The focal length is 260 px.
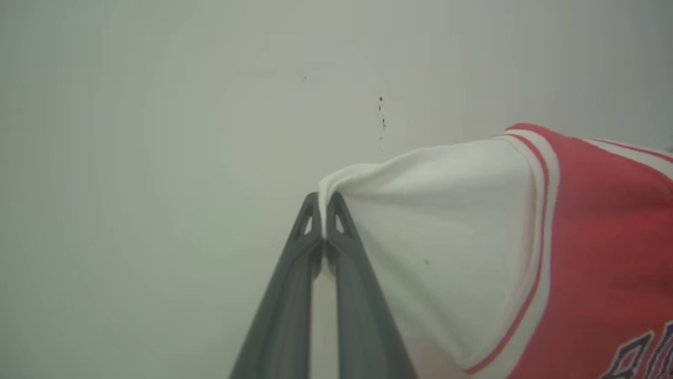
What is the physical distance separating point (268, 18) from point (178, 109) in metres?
0.182

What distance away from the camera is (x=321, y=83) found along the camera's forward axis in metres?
0.382

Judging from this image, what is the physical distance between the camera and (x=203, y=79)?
35.5 cm

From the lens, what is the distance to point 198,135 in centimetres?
38.3

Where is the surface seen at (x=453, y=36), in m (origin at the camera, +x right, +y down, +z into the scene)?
(0.188, -0.232, 0.403)

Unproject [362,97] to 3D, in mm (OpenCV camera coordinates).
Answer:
(40, -130, 397)

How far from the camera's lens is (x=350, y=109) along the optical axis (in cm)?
39.7

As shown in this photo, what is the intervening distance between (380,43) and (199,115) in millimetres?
290

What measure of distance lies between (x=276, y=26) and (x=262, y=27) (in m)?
0.021

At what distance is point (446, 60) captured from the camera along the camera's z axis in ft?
1.328

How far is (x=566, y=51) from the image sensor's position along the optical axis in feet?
1.364

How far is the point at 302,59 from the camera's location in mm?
372

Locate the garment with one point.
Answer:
[594,247]

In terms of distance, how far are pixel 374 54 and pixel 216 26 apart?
22.9 centimetres

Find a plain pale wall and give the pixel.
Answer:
[157,131]

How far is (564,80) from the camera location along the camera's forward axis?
16.42 inches
